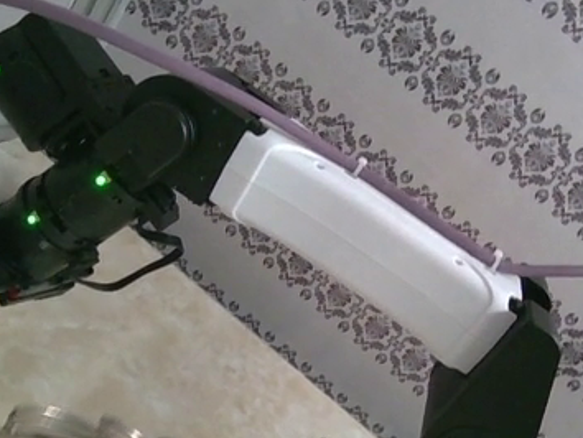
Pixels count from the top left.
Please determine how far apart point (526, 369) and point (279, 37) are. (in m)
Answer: Roughly 0.489 m
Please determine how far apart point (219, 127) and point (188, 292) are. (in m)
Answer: Roughly 0.396 m
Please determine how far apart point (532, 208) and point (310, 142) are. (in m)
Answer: Roughly 0.387 m
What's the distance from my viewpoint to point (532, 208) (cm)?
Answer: Roughly 67.0 cm
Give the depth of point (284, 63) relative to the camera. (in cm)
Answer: Roughly 72.0 cm
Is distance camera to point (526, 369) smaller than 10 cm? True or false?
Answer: False
